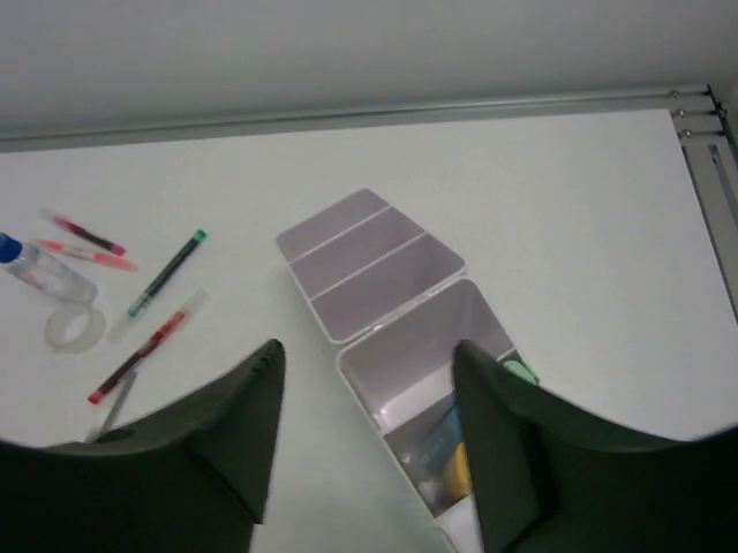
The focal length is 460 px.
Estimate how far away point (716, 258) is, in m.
0.386
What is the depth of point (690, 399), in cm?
33.8
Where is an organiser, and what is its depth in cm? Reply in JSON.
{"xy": [390, 296], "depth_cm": 33.1}
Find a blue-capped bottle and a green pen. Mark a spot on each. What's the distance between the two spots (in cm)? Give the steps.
Blue-capped bottle: pixel (29, 264), depth ~ 39.7 cm
Green pen: pixel (140, 305), depth ~ 44.9 cm
Difference in the image plane ~ 8.2 cm
Depth difference = 44.9 - 39.7 = 5.2 cm
Total distance = sqrt(difference in the image plane**2 + depth difference**2) = sqrt(8.2**2 + 5.2**2) = 9.7 cm
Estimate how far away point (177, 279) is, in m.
0.462
